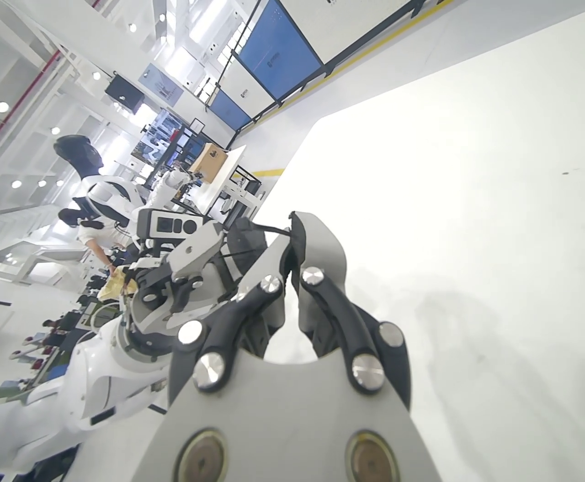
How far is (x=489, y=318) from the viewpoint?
0.582 ft

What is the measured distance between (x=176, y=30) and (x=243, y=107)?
1.856 meters

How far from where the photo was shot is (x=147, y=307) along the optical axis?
18.1cm

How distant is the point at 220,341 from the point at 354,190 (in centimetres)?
34.8

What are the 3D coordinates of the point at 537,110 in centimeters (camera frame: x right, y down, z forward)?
(25.5, -12.8, 22.4)

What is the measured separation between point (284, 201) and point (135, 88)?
4.961 metres

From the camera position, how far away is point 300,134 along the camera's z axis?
2.580 meters

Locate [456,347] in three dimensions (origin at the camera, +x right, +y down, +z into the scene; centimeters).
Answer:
(13.5, 11.0, 18.3)

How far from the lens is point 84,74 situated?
349.5 centimetres

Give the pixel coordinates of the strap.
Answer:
(269, 229)

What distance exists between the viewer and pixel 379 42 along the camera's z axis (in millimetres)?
2177

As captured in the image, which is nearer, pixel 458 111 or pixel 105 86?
pixel 458 111

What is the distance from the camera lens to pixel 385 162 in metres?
0.353

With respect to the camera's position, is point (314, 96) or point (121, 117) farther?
point (121, 117)

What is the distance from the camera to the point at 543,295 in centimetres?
16.2

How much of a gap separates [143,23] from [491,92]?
5.932 metres

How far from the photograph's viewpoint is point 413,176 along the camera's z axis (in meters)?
0.299
